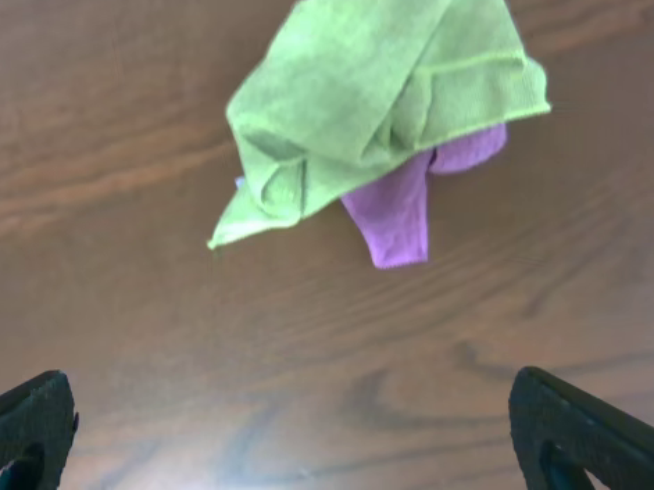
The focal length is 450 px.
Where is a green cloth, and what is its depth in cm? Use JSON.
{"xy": [395, 71], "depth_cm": 27.2}
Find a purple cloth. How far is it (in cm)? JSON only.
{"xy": [386, 206], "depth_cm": 30.3}
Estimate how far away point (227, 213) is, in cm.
31.9
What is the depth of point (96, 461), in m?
0.308
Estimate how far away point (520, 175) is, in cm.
32.1
